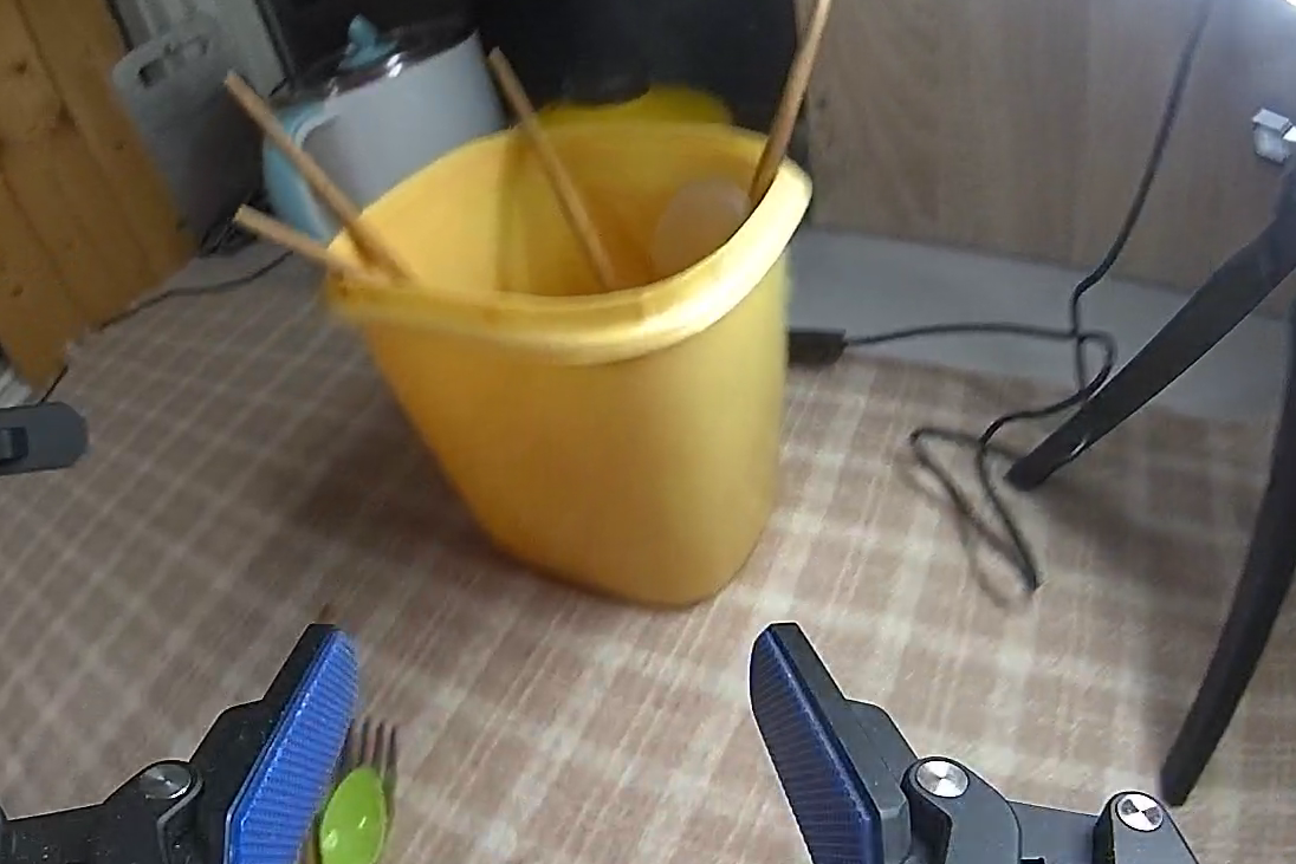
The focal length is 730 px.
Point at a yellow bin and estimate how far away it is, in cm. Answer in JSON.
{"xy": [603, 435], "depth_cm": 20.5}
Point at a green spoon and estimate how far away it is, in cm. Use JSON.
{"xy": [354, 825], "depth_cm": 21.3}
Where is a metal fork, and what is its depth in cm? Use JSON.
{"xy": [374, 740], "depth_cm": 25.5}
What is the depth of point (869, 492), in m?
0.283
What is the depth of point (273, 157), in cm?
44.0
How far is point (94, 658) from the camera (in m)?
0.316
